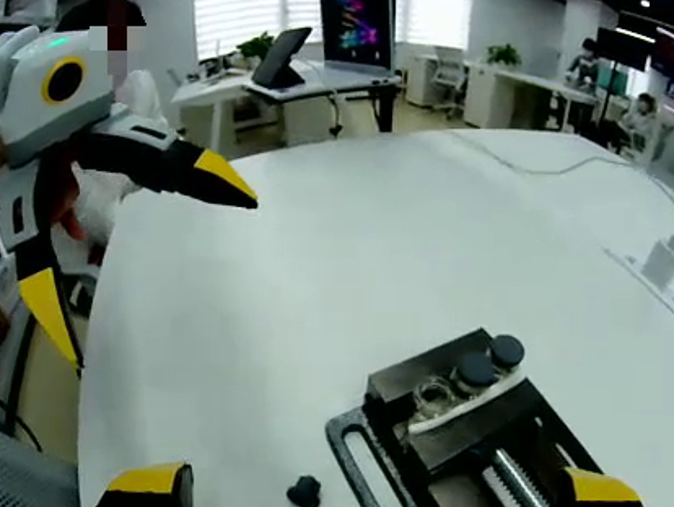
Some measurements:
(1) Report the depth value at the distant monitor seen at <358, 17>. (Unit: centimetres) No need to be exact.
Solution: Roughly 65 centimetres from the viewpoint.
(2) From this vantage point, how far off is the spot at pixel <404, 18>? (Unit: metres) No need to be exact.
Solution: Somewhere near 3.65 metres.
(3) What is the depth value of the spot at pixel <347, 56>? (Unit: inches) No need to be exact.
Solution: 30 inches.
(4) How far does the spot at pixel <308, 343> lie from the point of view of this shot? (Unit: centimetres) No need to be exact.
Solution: 25 centimetres, roughly.
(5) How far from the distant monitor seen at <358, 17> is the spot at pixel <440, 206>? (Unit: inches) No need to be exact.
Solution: My estimate is 21 inches.
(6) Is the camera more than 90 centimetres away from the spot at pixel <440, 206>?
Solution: No.
